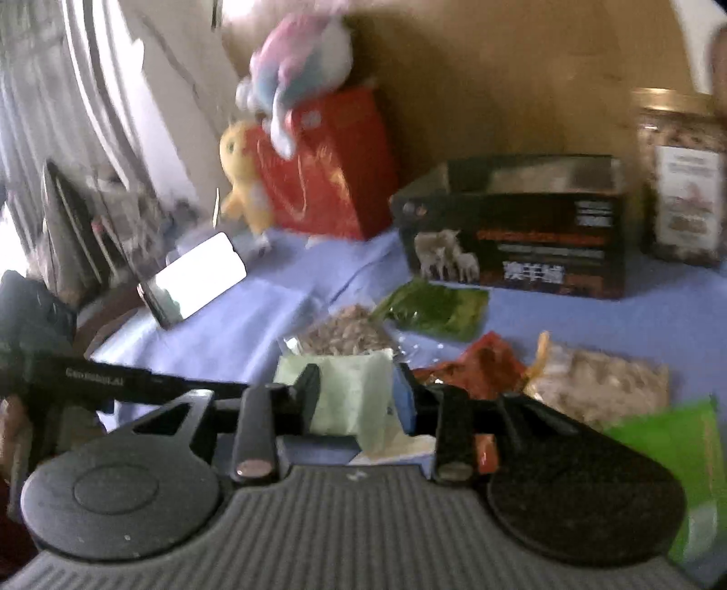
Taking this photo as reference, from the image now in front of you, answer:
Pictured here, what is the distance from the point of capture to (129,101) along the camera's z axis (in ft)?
2.32

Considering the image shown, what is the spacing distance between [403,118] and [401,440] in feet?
1.37

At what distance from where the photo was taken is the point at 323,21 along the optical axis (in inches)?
12.92

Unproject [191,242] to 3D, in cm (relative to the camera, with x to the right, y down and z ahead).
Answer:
(-24.7, -7.4, 47.1)

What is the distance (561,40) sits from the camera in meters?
0.23

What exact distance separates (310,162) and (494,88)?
256 millimetres

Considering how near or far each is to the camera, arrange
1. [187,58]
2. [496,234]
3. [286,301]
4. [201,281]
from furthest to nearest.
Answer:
1. [187,58]
2. [201,281]
3. [286,301]
4. [496,234]

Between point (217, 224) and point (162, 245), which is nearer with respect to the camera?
point (217, 224)

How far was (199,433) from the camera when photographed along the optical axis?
69 millimetres

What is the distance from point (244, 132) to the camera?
512mm

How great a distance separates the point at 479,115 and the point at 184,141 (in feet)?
2.14

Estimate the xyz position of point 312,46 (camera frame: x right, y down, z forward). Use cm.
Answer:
(-5.0, -29.7, 32.9)

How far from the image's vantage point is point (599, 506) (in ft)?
0.12

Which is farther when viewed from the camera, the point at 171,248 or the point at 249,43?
the point at 171,248

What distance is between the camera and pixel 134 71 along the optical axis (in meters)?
0.58

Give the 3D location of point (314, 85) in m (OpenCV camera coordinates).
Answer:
(-0.048, -0.254, 0.360)

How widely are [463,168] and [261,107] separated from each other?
291 millimetres

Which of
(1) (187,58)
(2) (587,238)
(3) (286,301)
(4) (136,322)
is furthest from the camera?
(1) (187,58)

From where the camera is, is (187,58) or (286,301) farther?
(187,58)

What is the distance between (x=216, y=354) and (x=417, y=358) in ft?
0.69

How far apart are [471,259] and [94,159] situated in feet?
6.55

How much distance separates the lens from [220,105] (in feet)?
2.24

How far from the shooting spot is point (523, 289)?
250 millimetres
